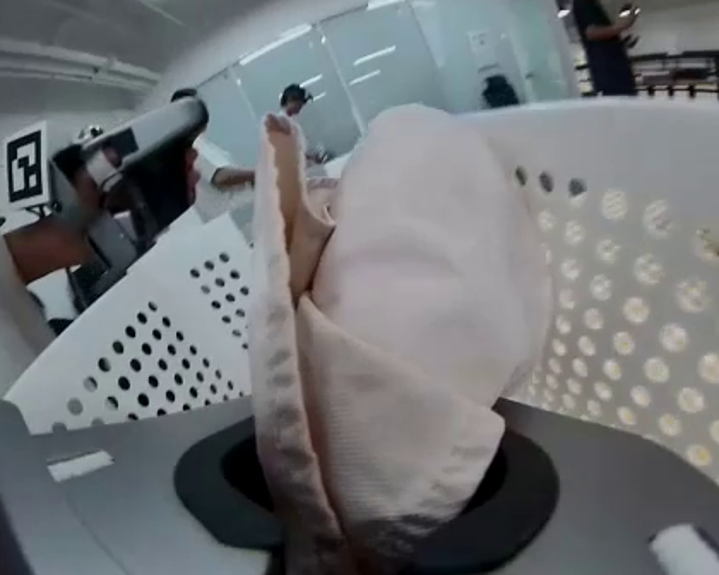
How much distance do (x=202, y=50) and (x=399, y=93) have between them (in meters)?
2.253

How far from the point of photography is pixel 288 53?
77.80 inches

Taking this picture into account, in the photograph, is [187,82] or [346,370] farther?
[187,82]

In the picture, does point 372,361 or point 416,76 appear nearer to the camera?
point 372,361

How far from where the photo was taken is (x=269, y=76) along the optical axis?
208.7cm

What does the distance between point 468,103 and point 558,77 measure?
1.511 meters

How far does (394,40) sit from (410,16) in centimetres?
34.5

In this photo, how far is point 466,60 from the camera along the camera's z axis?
209.6 cm

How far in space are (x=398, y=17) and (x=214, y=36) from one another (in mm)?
2000

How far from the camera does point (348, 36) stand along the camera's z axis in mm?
1920

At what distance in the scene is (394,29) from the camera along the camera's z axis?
6.223 ft

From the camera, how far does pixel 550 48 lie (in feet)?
6.380

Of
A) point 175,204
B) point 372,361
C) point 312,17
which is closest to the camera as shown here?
point 372,361

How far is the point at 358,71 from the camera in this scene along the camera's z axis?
2.131 meters

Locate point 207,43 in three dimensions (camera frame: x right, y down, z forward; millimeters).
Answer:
(-1680, -2534, 1799)

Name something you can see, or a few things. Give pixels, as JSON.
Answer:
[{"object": "basket wall", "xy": [713, 307]}, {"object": "pink garment", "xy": [401, 322]}]

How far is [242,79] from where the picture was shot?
207.6cm

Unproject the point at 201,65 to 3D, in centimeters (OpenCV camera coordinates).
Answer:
(-177.0, -232.9, 192.8)
